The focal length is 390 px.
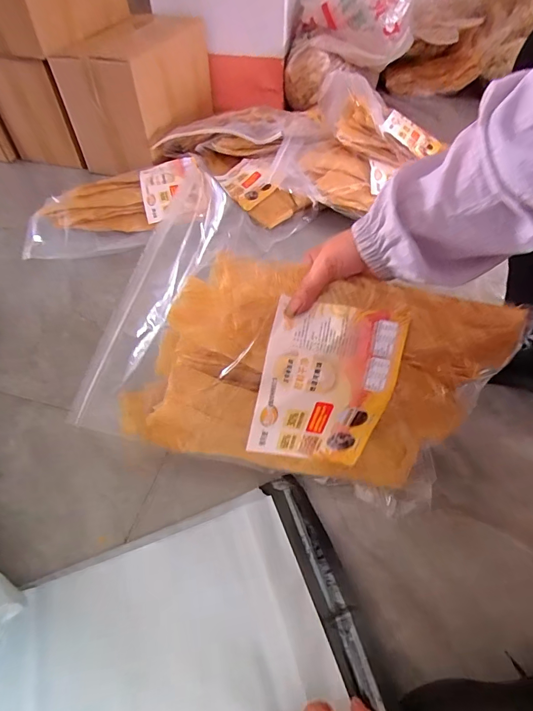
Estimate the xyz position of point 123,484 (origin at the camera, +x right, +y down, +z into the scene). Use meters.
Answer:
(-0.197, 0.176, 0.532)

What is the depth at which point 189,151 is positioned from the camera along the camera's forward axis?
0.988m

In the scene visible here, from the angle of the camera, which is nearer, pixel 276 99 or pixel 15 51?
pixel 15 51

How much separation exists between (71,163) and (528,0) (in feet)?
4.860

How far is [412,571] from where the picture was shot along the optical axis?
461 mm

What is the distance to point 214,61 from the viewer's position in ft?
3.805

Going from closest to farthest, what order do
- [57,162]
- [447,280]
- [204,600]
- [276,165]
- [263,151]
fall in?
[447,280], [204,600], [276,165], [263,151], [57,162]

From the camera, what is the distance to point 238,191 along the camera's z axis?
93.3 centimetres

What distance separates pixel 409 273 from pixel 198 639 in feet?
1.425

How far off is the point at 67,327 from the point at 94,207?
1.118 ft

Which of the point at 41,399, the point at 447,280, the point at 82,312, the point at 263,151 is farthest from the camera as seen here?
the point at 263,151

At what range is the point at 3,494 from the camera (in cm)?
51.8

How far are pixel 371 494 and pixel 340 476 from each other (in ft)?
0.155

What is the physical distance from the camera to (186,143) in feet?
3.235

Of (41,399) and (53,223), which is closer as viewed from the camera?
(41,399)

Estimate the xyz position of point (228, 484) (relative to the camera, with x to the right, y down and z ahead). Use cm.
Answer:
(-5.1, 17.4, 52.2)

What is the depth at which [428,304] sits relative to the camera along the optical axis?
40.3cm

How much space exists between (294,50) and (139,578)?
1.329 m

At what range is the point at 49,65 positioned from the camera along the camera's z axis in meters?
0.884

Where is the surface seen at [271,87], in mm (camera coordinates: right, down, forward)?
(17, -839, 1212)

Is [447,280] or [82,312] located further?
[82,312]

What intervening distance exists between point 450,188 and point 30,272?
2.548 ft

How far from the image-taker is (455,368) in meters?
0.418
